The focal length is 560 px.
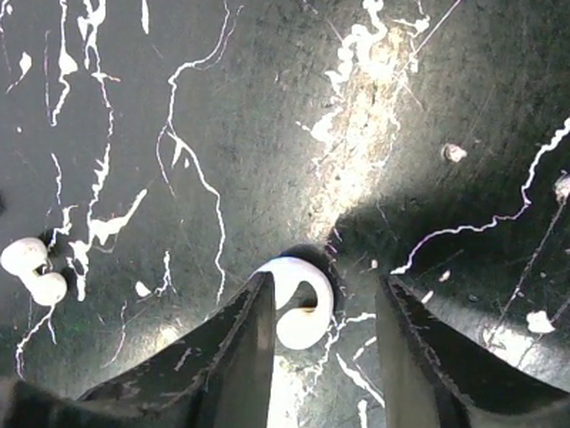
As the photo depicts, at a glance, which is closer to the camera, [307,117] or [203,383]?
[203,383]

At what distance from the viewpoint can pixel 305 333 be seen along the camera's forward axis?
167 mm

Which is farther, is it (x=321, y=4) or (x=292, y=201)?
(x=292, y=201)

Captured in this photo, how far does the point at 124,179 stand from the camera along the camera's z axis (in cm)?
19.6

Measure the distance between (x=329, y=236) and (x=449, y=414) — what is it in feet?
0.337

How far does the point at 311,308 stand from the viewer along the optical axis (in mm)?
167

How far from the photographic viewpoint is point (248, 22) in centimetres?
15.5

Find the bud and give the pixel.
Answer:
[297,298]

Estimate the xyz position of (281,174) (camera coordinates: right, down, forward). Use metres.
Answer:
(-0.001, -0.011, 0.164)

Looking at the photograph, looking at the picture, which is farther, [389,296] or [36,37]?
[36,37]

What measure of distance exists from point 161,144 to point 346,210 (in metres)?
0.066

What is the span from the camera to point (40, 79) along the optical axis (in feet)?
0.664

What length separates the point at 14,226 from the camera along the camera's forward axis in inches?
9.22

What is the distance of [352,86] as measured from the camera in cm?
14.5

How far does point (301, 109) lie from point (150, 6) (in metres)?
0.058

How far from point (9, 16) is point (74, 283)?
10.0 cm

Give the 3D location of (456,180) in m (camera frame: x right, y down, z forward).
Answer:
(0.043, -0.008, 0.138)

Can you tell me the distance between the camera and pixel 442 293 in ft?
0.490
